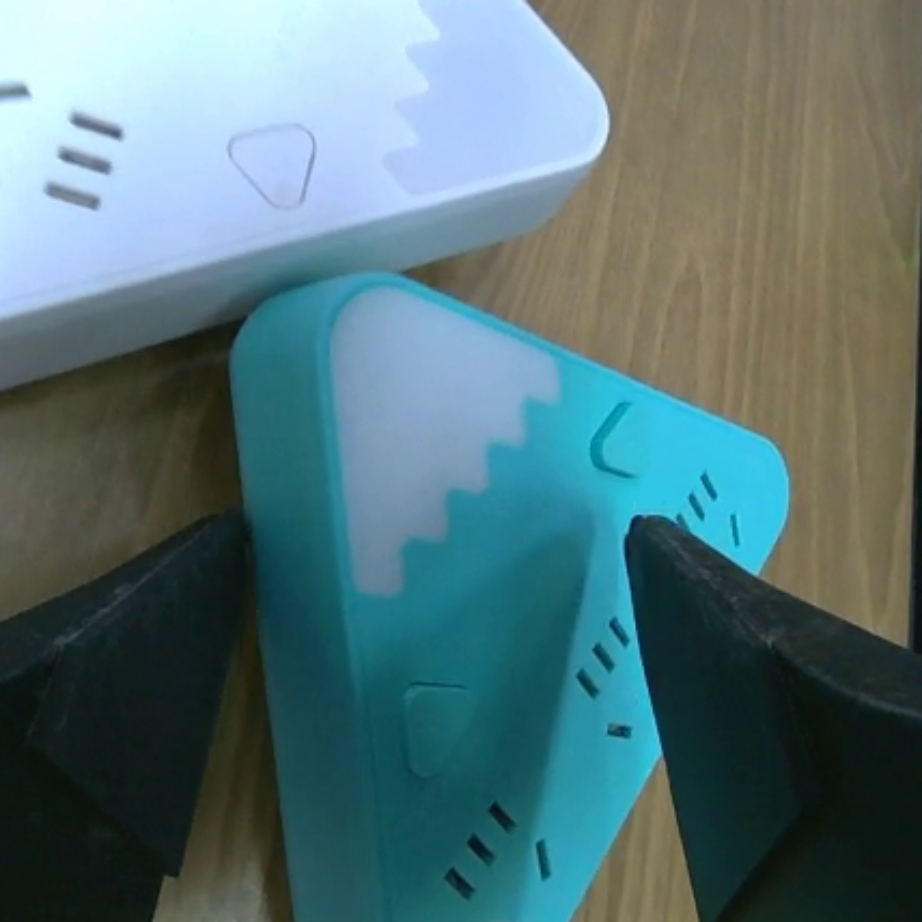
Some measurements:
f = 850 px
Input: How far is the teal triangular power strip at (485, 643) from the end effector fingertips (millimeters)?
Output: 22 mm
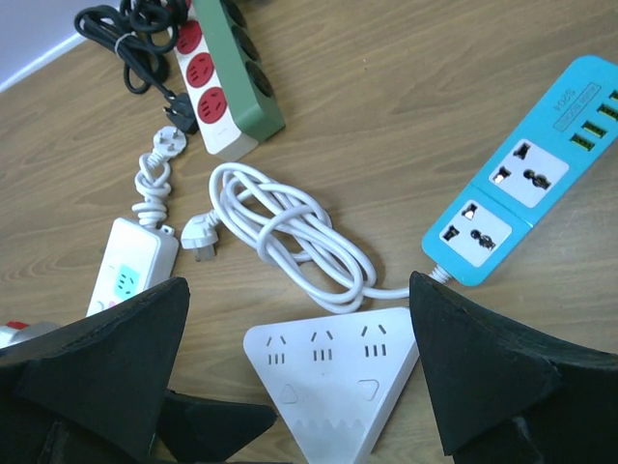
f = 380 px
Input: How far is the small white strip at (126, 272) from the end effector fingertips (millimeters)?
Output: 314 mm
